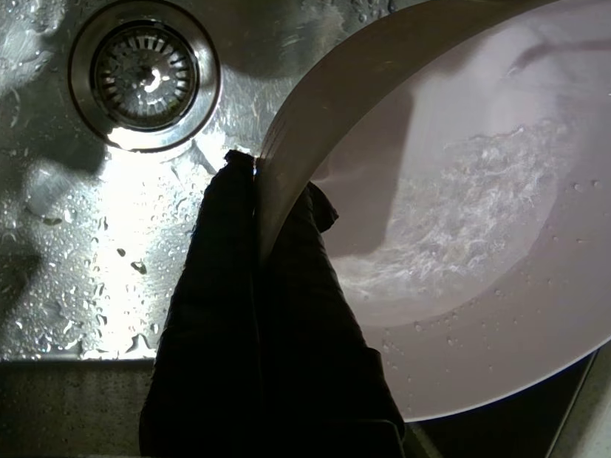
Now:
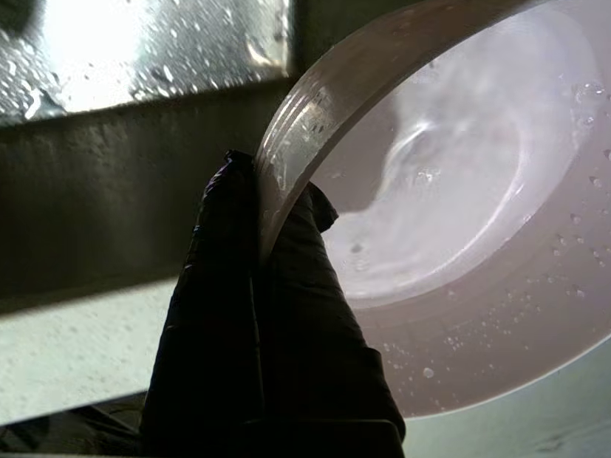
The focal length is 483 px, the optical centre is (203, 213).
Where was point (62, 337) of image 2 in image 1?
out of view
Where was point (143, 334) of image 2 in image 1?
out of view
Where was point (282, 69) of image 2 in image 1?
hidden
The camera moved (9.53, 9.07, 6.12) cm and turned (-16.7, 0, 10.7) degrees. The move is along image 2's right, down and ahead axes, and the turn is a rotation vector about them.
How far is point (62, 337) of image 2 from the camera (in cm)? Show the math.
Match in image 1: out of view, so can't triangulate
Depth by eye ≈ 30.3 cm
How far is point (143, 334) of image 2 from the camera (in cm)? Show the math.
Match in image 1: out of view, so can't triangulate
Depth by eye ≈ 32.0 cm
